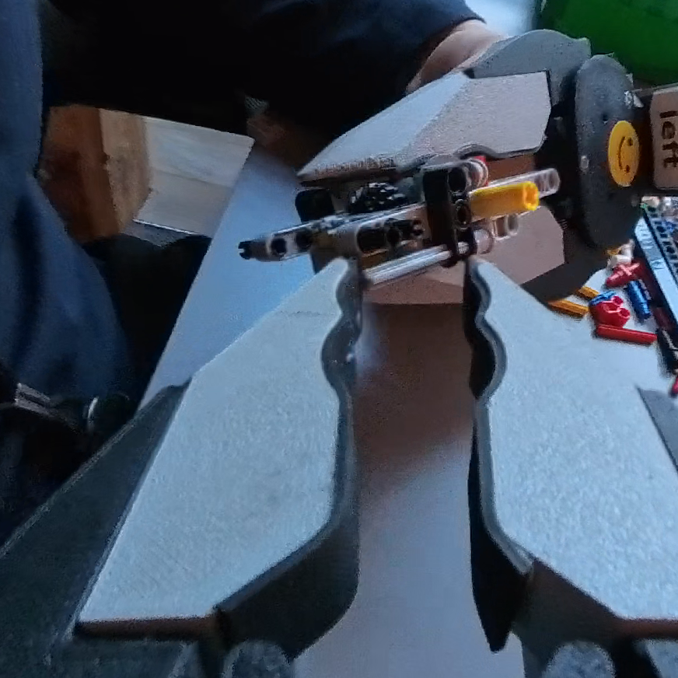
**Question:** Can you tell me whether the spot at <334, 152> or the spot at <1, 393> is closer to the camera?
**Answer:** Pretty sure it's the spot at <334, 152>.

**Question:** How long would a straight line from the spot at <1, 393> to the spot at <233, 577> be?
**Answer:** That's roughly 16.5 cm.

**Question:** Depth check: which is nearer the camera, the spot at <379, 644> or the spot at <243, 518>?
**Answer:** The spot at <243, 518> is the nearer one.

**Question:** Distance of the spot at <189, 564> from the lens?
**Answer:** The camera is 7.2 cm from the spot at <189, 564>.

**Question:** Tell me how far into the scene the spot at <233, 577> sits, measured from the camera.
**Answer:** Close to 7.0 cm.

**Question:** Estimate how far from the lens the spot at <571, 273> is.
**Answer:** The depth is 23.0 cm.

